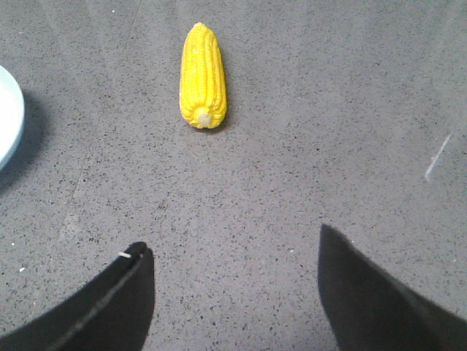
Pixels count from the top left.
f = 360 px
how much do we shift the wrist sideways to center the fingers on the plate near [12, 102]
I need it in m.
0.25 meters left
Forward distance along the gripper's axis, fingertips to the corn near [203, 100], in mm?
About 260 millimeters
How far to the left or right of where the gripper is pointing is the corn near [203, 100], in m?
0.03 meters left
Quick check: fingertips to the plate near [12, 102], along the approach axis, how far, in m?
About 0.30 meters
